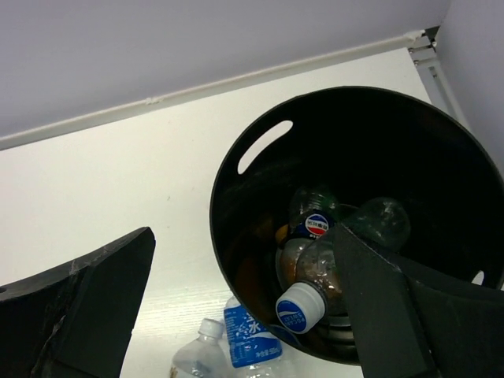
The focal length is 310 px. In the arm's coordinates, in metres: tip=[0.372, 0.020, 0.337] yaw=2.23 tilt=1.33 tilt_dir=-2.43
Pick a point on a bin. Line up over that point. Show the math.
Bin: at (236, 228)
Going straight down, the gripper lands at: (300, 301)
Gap right in the image: about -0.037 m
Gap up in the image: about 0.044 m
Image right, in the arm's axes = (cos(yaw), sin(yaw)) = (cos(2.23), sin(2.23)) = (-0.612, 0.790)
Image up, in the arm's axes = (-sin(yaw), cos(yaw)) = (-0.790, -0.612)
Move = gap right * image right + gap up * image up = -0.037 * (-0.612, 0.790) + 0.044 * (-0.790, -0.612) = (-0.012, -0.056) m
Target = tip + move = (0.372, 0.020) + (-0.012, -0.056) = (0.360, -0.036) m
Distance to move = sqrt((-0.012)^2 + (-0.056)^2) = 0.057 m
Lined up before moving (within 0.02 m)? 0.057 >= 0.02, so no
